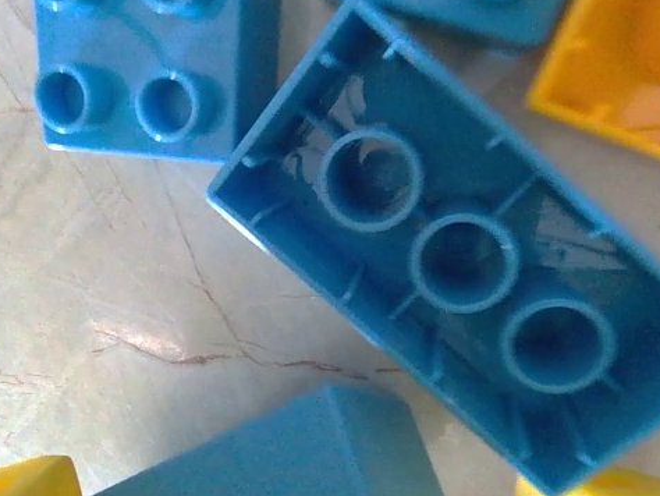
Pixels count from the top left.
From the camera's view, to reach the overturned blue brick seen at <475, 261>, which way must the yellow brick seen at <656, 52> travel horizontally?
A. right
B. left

B

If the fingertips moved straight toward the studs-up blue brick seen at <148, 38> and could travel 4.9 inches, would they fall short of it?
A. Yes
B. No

B

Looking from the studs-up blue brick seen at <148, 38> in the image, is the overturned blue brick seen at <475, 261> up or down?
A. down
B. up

A

